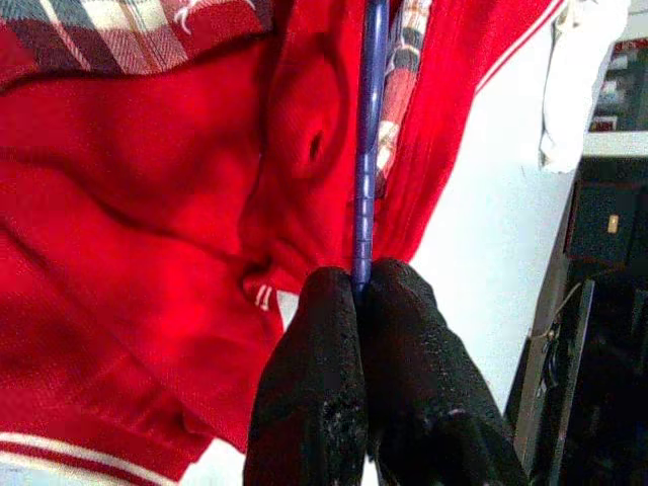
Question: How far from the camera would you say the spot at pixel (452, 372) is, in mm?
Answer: Roughly 62 mm

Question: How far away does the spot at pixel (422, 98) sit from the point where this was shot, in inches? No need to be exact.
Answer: Roughly 7 in

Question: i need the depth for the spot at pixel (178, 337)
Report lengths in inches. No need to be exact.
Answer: Roughly 6 in

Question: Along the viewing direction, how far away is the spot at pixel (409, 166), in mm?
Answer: Roughly 191 mm

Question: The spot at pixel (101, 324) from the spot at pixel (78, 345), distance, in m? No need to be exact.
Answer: Roughly 0.01 m

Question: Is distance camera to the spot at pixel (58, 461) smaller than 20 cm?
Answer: Yes

